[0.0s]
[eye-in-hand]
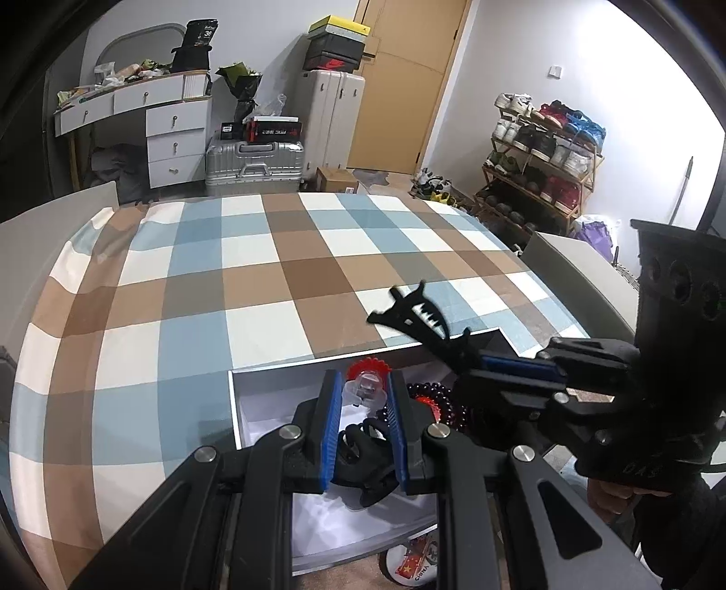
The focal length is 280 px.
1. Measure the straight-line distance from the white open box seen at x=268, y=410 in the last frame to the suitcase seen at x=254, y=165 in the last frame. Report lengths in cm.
127.8 cm
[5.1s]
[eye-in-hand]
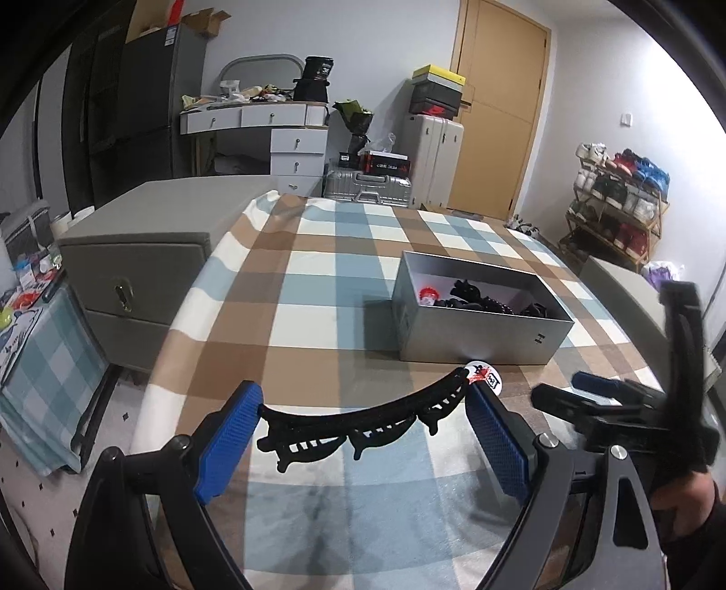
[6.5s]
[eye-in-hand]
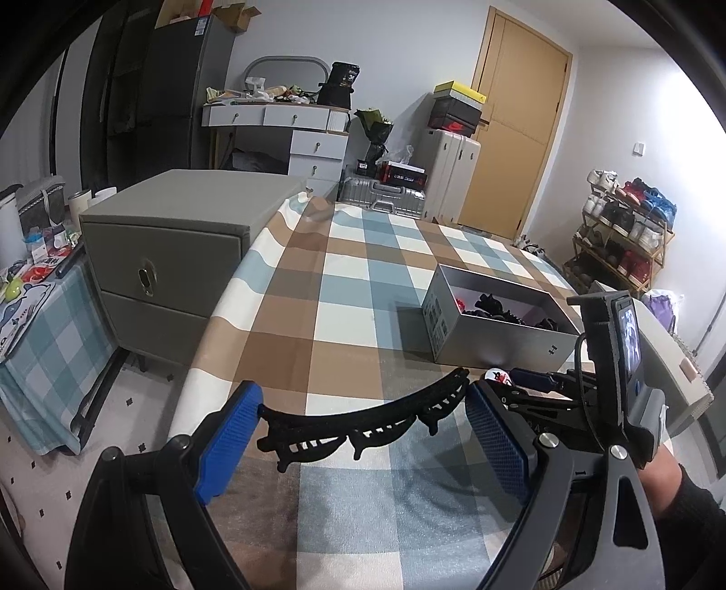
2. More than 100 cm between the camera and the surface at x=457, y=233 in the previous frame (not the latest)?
No
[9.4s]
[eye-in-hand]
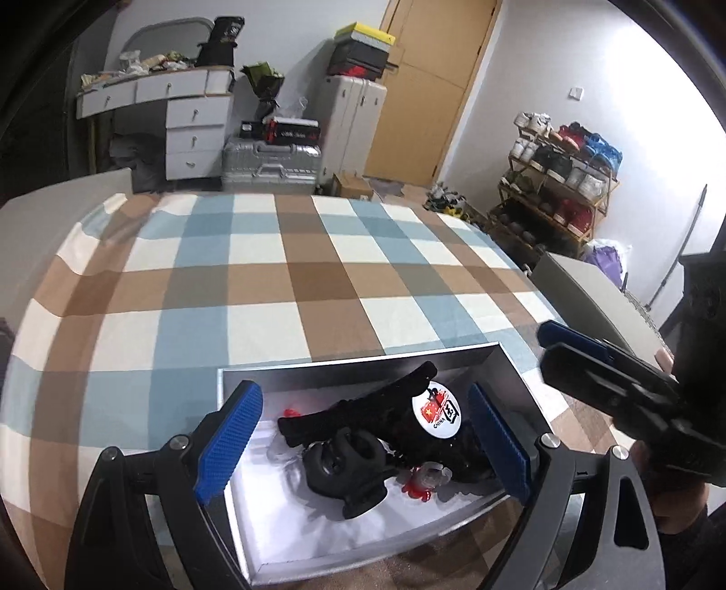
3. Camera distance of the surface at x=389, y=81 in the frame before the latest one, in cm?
155.2 cm
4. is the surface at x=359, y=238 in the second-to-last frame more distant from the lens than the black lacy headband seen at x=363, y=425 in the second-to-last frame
Yes
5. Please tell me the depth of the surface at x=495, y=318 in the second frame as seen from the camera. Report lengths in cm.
22.3 cm
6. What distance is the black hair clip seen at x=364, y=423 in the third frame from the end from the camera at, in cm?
9.9 cm
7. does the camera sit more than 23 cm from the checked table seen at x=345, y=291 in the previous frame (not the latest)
Yes
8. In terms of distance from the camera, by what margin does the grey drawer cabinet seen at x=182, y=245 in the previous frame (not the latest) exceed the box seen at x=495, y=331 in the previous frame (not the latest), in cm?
10.1 cm
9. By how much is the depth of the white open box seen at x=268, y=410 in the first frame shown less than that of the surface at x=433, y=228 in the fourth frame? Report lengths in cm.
32.7 cm
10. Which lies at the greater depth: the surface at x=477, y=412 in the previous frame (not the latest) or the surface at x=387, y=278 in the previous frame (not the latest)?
The surface at x=387, y=278 in the previous frame (not the latest)
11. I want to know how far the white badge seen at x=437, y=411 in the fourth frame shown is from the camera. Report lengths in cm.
17.1 cm
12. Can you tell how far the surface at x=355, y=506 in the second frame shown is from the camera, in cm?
14.7 cm
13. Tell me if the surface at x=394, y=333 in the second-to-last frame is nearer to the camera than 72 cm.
Yes
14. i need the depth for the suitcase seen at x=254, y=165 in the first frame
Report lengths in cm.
110.1 cm
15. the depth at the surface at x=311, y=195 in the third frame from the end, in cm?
165.6 cm
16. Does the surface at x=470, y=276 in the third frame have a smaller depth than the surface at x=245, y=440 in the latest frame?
No
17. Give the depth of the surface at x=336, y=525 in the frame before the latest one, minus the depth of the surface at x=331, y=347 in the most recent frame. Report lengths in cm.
-9.2 cm
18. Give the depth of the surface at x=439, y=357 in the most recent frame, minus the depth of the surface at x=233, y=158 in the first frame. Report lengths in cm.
-86.4 cm
